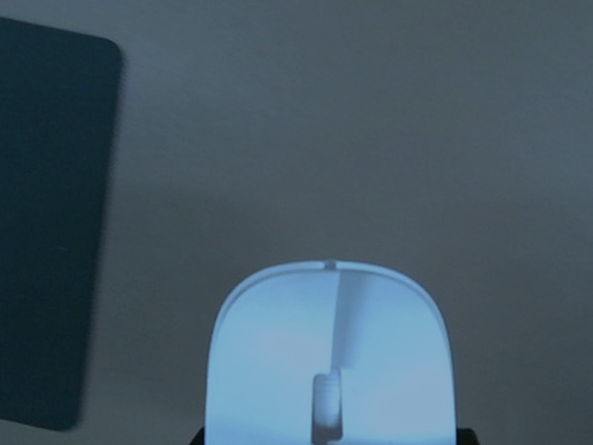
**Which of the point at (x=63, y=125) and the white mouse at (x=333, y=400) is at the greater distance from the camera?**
point at (x=63, y=125)

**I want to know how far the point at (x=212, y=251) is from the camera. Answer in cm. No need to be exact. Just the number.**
31

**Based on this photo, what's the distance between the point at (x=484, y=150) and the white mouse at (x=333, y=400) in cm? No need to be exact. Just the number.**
19

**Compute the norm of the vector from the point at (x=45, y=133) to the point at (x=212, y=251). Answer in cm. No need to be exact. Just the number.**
10

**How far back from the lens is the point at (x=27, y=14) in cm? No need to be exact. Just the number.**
31

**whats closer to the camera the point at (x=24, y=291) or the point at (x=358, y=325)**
point at (x=358, y=325)

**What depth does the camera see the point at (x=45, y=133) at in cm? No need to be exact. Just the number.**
32

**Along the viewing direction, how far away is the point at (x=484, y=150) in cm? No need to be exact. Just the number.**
28

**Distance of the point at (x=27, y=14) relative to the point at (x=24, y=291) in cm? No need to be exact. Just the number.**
14

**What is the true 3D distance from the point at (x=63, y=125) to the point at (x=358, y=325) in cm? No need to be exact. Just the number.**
23

